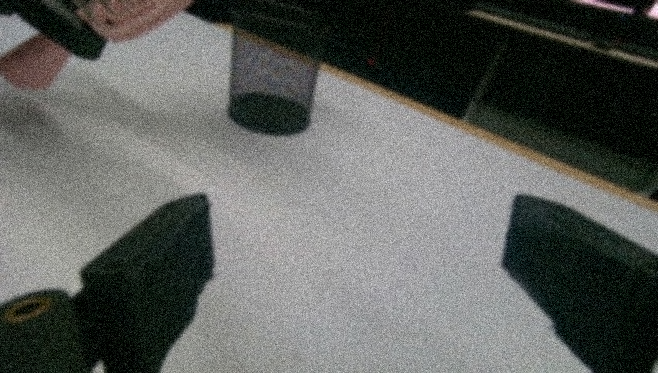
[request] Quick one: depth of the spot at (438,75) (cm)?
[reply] 168.2
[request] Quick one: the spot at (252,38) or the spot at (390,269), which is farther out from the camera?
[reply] spot at (252,38)
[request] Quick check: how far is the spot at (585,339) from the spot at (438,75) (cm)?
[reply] 178.8
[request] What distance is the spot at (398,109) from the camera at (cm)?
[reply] 44.5
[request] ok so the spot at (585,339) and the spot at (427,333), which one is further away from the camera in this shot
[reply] spot at (427,333)
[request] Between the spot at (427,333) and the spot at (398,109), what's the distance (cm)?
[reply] 32.4
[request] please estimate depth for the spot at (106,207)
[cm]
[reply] 19.9
